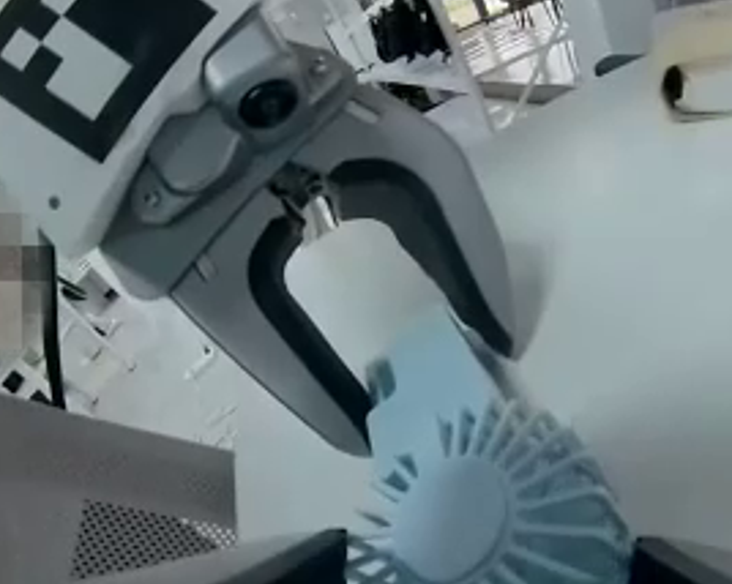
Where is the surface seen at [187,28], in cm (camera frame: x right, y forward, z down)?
(-5.3, 11.0, -7.3)

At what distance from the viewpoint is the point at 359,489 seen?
161mm

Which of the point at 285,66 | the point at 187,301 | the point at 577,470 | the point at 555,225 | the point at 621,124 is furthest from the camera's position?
the point at 621,124

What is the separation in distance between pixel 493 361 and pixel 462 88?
151.7 centimetres

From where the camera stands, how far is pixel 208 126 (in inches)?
5.02

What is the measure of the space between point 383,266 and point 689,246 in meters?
0.20

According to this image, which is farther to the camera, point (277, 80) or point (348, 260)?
point (348, 260)

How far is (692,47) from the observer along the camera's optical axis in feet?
0.70

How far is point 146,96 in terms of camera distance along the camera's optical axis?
0.369 ft

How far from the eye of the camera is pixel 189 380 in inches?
87.24

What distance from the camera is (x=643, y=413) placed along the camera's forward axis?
115 millimetres

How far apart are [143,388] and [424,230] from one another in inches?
113.89

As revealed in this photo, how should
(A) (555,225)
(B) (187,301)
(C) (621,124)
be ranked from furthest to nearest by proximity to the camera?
(C) (621,124) > (A) (555,225) > (B) (187,301)

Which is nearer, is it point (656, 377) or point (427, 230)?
point (656, 377)

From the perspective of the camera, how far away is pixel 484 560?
0.231 ft

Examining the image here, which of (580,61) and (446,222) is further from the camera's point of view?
(580,61)

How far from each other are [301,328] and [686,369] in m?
0.14

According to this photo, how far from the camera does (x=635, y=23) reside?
1080mm

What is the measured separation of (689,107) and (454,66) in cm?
149.5

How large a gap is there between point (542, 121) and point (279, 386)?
32.6 cm

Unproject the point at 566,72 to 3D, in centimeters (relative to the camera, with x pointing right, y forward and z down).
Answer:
(102.4, 195.6, -125.2)

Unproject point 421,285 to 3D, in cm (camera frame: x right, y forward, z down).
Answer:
(3.3, 25.0, -0.4)

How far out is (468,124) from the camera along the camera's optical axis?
8.360 feet
